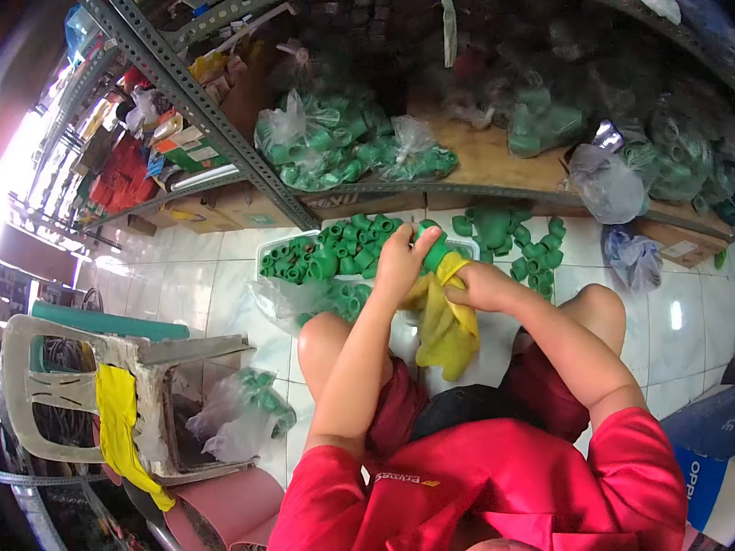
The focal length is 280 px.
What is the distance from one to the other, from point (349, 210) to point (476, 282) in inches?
21.38

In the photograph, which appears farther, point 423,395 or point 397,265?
point 423,395

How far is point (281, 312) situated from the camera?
1.954 ft

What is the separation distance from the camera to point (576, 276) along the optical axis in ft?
2.437

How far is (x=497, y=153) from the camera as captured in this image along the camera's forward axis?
0.588 m

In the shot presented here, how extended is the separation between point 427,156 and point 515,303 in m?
0.373

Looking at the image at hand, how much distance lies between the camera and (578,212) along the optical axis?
2.358 feet

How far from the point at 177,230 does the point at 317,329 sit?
1.252 metres

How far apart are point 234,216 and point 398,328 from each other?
0.732 meters

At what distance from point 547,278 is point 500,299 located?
49.7 cm

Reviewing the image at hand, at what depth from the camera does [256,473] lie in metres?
0.812

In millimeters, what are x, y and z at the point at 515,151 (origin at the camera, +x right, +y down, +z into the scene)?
(347, -299, 558)

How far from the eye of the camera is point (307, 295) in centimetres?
67.0

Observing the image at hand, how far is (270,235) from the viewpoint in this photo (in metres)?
1.059

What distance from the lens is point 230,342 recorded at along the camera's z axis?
0.819 metres

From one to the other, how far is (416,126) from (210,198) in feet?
2.340

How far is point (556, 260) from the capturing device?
71.9cm

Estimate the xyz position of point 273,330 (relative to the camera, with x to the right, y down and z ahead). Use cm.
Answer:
(-33.2, 19.1, 94.7)

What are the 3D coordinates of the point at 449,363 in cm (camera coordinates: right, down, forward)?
(16.3, 17.6, 53.1)
